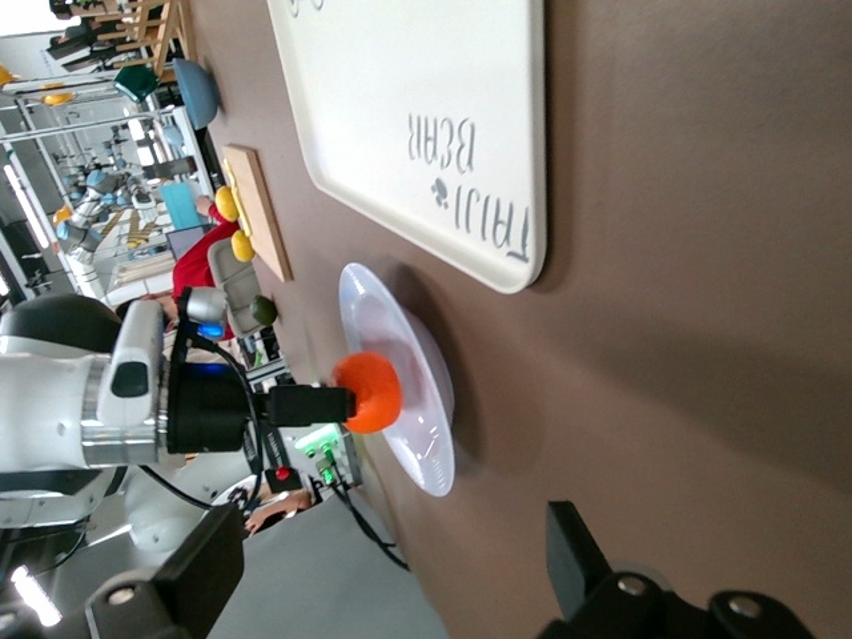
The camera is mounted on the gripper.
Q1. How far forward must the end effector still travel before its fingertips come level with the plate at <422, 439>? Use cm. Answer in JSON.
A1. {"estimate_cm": 31}

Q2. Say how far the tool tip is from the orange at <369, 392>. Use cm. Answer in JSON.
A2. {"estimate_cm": 30}

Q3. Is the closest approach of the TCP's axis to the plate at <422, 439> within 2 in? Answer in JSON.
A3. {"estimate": false}

